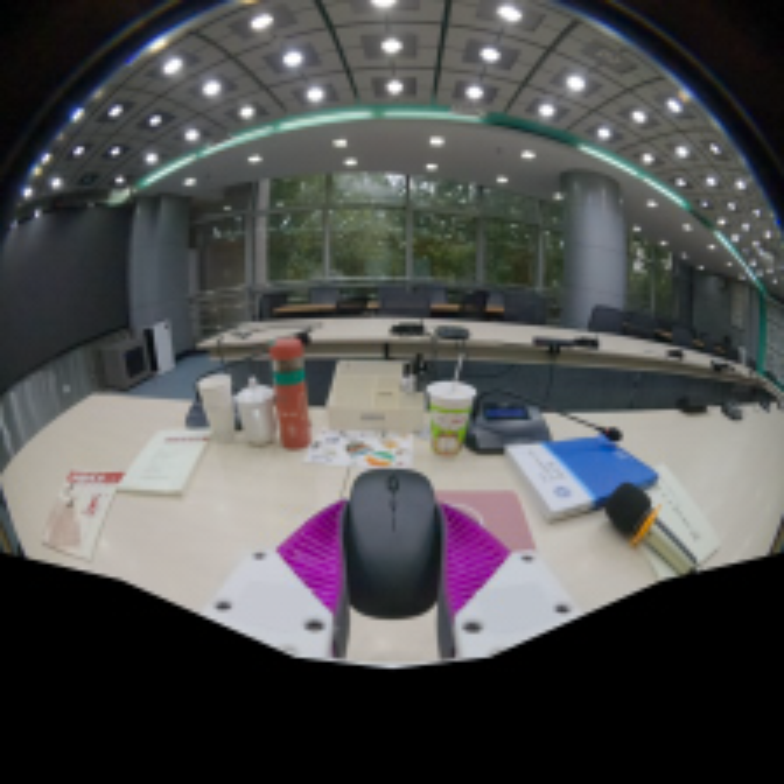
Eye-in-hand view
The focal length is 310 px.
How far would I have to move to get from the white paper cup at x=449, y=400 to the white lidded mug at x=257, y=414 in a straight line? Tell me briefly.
Close to 37.8 cm.
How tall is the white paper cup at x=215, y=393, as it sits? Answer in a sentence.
It's 13.8 cm tall.
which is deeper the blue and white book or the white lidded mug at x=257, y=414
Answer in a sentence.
It's the white lidded mug.
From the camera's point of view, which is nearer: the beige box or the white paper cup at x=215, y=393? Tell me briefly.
The white paper cup.
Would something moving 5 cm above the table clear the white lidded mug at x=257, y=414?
No
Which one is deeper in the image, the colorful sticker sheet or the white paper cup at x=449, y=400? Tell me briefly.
The colorful sticker sheet, by depth.
